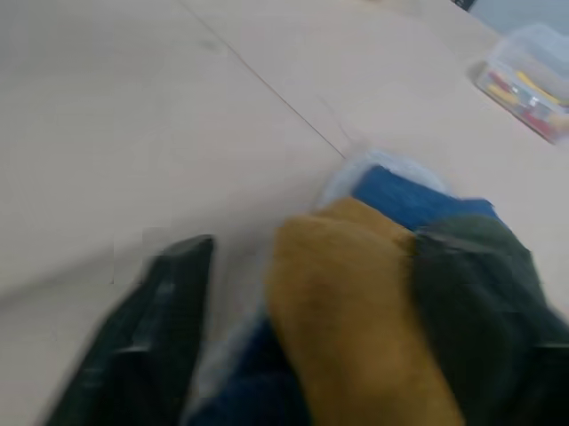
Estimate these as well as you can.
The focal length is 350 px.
Looking through the camera, the surface at (106, 267) is about 121 millimetres away.
Comparing how far the dark grey-green sock at (480, 274) and the surface at (308, 132) are from the camera, the farther is the surface at (308, 132).
Of the surface at (559, 93) and the surface at (23, 308), the lower depth value goes to the surface at (23, 308).
Taking depth into account, the surface at (346, 319) and the dark grey-green sock at (480, 274) are 31 millimetres apart.
